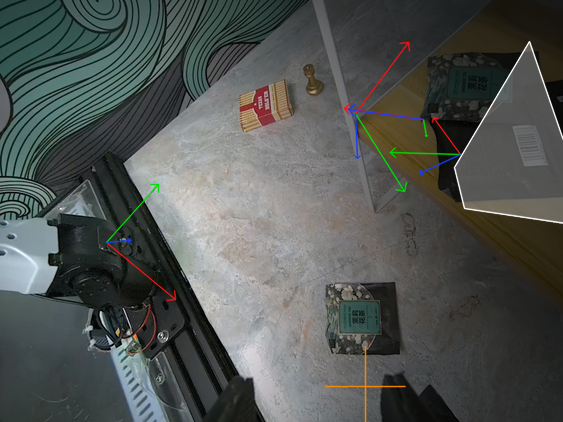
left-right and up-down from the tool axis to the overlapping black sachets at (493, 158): Right 131mm, up 25mm.
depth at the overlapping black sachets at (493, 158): 222mm.
